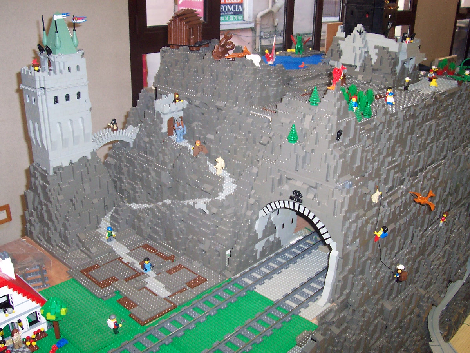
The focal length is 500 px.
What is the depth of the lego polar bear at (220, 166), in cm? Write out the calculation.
Edge pixels: (221, 157), (217, 174)
Physical size ≈ 4.3 cm
Size in pixels = sqrt((221 - 217)^2 + (174 - 157)^2) = 17 px
Distance = focal length * physical size / size in pixels = 500 * 4.3 / 17 = 126.5 cm
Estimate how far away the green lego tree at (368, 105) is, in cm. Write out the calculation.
Edge pixels: (370, 89), (366, 117)
Physical size ≈ 7.4 cm
Size in pixels = sqrt((370 - 366)^2 + (117 - 89)^2) = 28 px
Distance = focal length * physical size / size in pixels = 500 * 7.4 / 28 = 132.1 cm
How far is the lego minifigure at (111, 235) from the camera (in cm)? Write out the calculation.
Edge pixels: (110, 226), (109, 242)
Physical size ≈ 4.1 cm
Size in pixels = sqrt((110 - 109)^2 + (242 - 226)^2) = 16 px
Distance = focal length * physical size / size in pixels = 500 * 4.1 / 16 = 128.1 cm
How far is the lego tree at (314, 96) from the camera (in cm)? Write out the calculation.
Edge pixels: (313, 88), (317, 105)
Physical size ≈ 3.7 cm
Size in pixels = sqrt((317 - 313)^2 + (105 - 88)^2) = 17 px
Distance = focal length * physical size / size in pixels = 500 * 3.7 / 17 = 108.8 cm
